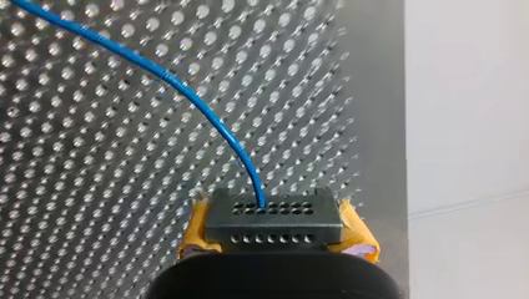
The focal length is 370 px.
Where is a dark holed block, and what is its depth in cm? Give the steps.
Position in the image: (275, 216)
Edge pixels: (205, 220), (339, 220)
Apparent span = 339 - 205 = 134 px
Physical span ≈ 4.0 cm
Depth = focal length · physical span / apparent span = 370 · 4.0 / 134 = 11.0 cm
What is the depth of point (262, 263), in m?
0.084
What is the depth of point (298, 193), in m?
0.384
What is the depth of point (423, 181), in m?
1.171
